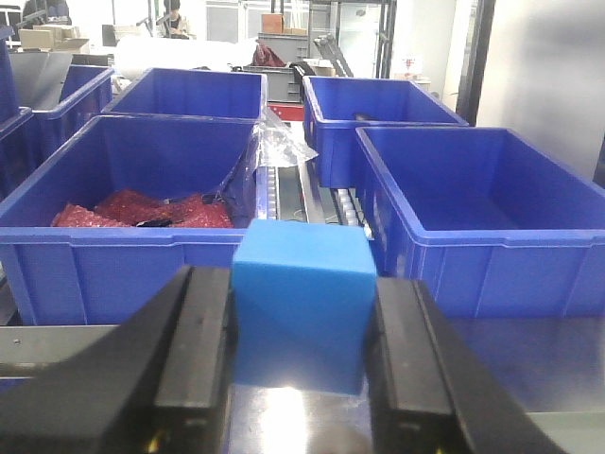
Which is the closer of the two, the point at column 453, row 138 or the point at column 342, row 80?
The point at column 453, row 138.
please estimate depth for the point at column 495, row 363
58.1 centimetres.
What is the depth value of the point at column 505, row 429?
6.8 centimetres.
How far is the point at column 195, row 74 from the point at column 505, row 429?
139.1 centimetres.
